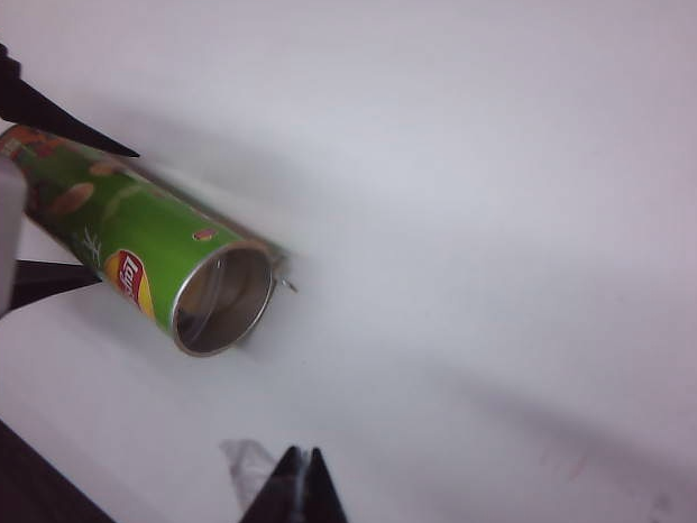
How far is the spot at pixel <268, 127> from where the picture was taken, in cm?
33.0 centimeters
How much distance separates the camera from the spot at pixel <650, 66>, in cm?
23.3 centimeters
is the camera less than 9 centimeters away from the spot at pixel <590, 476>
nope
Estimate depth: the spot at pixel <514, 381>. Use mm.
241 millimeters
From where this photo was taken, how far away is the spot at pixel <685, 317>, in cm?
21.4 centimeters
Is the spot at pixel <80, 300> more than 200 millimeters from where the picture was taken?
yep
